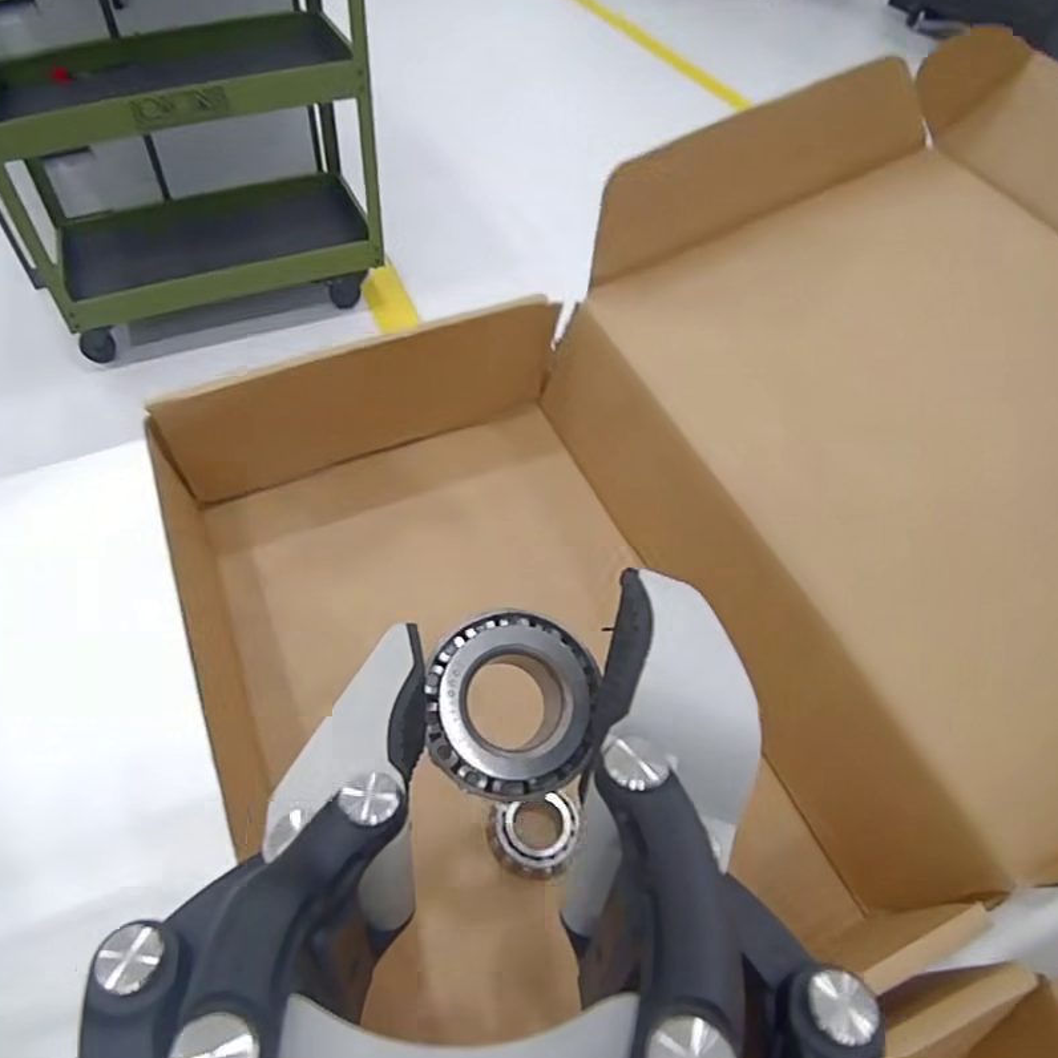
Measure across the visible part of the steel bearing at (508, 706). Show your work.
True size ≈ 3.7 cm
Endpoints: (500, 799), (518, 610)
Apparent size = sqrt((518 - 500)^2 + (799 - 610)^2) = 190 px
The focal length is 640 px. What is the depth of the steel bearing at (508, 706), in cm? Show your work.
Depth = focal length * true size / apparent size = 640 * 3.7 / 190 = 12.5 cm
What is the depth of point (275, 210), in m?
1.288
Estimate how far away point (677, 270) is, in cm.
30.5
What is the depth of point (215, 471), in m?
0.315
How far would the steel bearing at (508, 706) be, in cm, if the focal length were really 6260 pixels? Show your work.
Depth = focal length * true size / apparent size = 6260 * 3.7 / 190 = 121.9 cm
